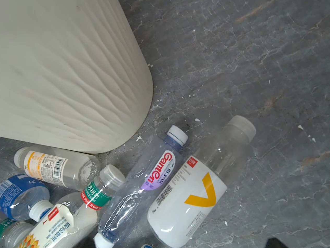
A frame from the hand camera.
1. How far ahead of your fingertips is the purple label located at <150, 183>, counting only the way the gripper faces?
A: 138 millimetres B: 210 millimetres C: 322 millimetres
A
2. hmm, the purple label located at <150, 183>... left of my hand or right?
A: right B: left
B
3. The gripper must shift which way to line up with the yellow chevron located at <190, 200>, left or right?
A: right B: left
A
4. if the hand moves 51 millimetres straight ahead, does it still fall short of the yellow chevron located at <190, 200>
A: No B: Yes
B
